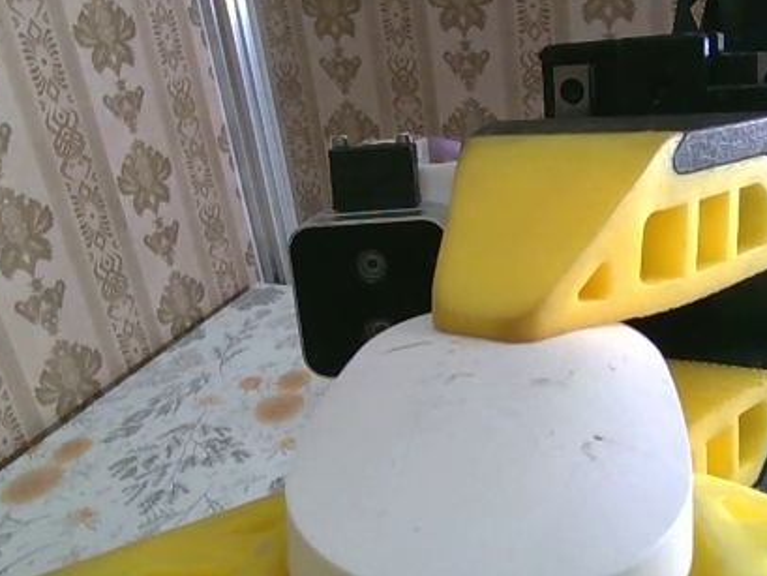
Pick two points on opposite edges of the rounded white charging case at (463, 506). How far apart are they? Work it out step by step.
Real size ≈ 3.6 cm
Edges: (287, 506), (692, 506)
Size in pixels = 692 − 287 = 405 px
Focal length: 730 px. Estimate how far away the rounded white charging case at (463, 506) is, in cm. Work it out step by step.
Depth = focal length × real size ÷ size in pixels = 730 × 3.6 ÷ 405 = 6.5 cm
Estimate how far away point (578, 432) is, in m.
0.072
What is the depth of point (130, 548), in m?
0.073
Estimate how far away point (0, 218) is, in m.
0.563
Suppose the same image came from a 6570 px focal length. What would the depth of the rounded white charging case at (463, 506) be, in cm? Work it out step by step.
Depth = focal length × real size ÷ size in pixels = 6570 × 3.6 ÷ 405 = 58.4 cm
